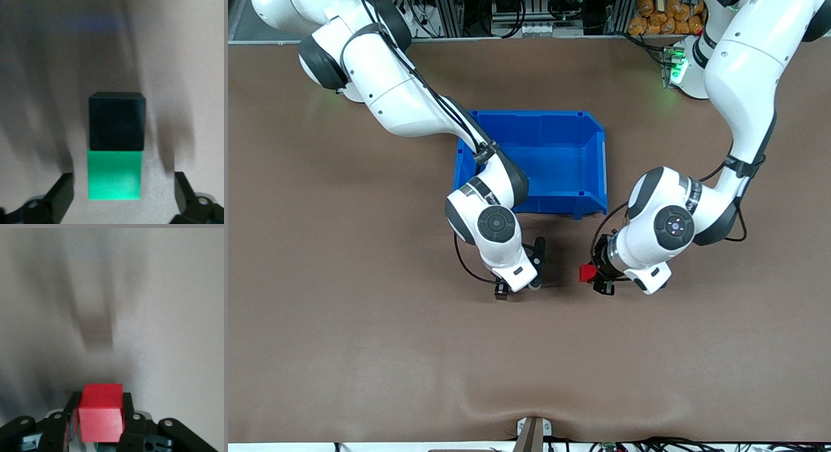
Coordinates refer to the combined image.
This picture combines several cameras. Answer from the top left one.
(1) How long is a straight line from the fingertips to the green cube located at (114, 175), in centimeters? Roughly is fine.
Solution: I'd put it at 4 centimeters.
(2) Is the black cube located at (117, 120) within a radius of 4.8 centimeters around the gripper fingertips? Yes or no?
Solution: No
